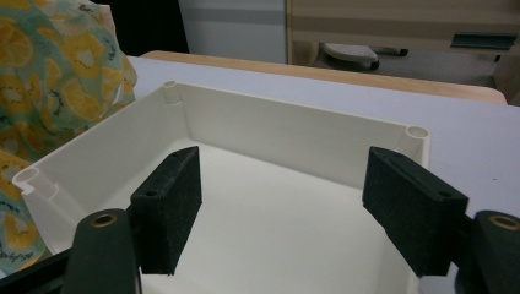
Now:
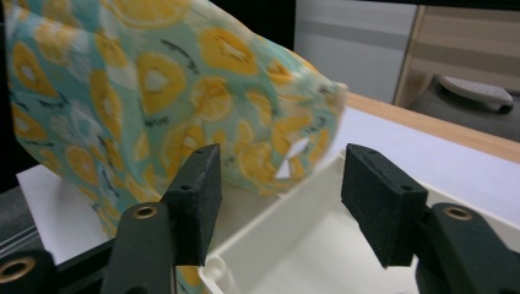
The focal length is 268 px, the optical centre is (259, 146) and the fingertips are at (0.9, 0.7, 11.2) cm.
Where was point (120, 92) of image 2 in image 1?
out of view
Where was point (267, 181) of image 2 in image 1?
[96, 114]
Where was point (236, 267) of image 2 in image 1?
[66, 181]
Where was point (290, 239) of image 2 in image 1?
[133, 161]
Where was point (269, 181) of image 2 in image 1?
[97, 113]
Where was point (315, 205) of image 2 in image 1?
[154, 130]
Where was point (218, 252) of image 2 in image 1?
[35, 164]
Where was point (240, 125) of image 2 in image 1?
[47, 63]
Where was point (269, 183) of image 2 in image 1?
[97, 115]
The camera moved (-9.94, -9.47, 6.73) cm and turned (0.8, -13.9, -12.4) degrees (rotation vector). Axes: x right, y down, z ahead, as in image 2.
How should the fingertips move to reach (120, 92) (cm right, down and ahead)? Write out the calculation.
Same point in image 1: out of view, so can't triangulate
Depth by eye ~ 18.1 cm
Right of the camera = (x - centre x) * depth / focal length = (120 - 259) * 18.1 / 268 = -9.4 cm
Down from the camera = (y - centre y) * depth / focal length = (92 - 146) * 18.1 / 268 = -3.6 cm
Offset = (right, down, depth) - fingertips = (-9.4, -3.6, 18.1) - (0.9, 0.7, 11.2) = (-10.3, -4.3, 6.9) cm
Is that point where the fingertips would close? no
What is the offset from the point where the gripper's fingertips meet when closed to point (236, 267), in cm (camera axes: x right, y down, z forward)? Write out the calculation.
Same point in image 1: (66, 181)
Lens distortion: small
With the camera's turn undone = (66, 181) rotated by (-0.8, 13.9, 12.4) degrees = (148, 150)
Disparity in y = 150 - 267 = -117 px
Pixels from centre = 150 - 146 = 4 px
Depth = (focal length * move down - pixels from centre * move ahead) / disparity = (268 * (-9.47) - 4 * 6.73) / (-117) = (-2537.96 - 26.92) / (-117) = -2564.88 / (-117) = 21.9 cm
Right of the camera = (x - centre x) * depth / focal length = (236 - 259) * 21.9 / 268 = -1.9 cm
Down from the camera = (y - centre y) * depth / focal length = (267 - 146) * 21.9 / 268 = 9.9 cm
Offset = (right, down, depth) - fingertips = (-1.9, 9.9, 21.9) - (0.9, 0.7, 11.2) = (-2.8, 9.2, 10.7) cm
Is that point where the fingertips would close? no
